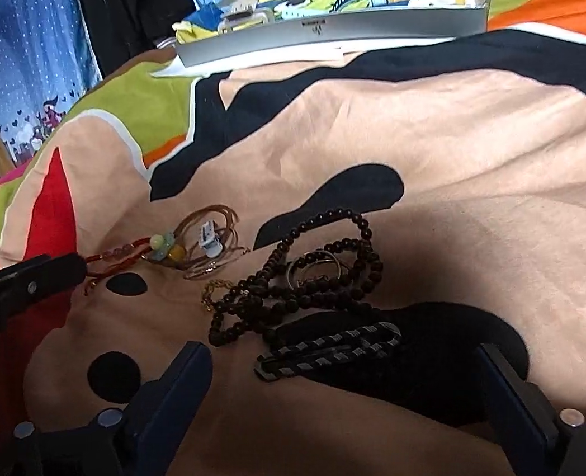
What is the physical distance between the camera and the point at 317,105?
247 mm

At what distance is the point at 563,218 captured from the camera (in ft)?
0.34

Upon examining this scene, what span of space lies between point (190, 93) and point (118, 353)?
0.26 meters

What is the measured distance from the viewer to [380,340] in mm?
129

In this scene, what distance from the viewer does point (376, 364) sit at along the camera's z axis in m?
0.12

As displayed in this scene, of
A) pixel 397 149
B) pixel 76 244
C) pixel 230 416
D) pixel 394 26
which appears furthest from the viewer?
pixel 76 244

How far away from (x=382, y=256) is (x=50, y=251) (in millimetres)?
335

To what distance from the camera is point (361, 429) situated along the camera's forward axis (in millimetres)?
98

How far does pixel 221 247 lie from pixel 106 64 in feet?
3.77

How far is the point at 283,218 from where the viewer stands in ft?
0.77

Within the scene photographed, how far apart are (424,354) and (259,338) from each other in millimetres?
68

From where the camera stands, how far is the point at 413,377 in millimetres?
115

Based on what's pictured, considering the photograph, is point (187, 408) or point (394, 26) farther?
point (394, 26)

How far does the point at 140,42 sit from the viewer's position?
96.7 centimetres

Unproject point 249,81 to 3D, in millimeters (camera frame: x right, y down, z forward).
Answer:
(-44, -144, 295)

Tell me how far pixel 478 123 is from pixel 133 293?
0.794 ft

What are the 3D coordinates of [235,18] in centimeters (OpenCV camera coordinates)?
(-7.1, -24.1, 32.0)

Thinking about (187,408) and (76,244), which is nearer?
(187,408)

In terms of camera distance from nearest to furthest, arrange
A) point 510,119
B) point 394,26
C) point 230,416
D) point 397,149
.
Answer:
point 230,416 < point 510,119 < point 397,149 < point 394,26

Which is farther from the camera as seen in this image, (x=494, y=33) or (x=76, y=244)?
(x=76, y=244)

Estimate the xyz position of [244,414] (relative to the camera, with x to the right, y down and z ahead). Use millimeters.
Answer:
(-20, 67, 118)

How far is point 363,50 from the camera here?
291 millimetres

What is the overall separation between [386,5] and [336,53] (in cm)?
7.2
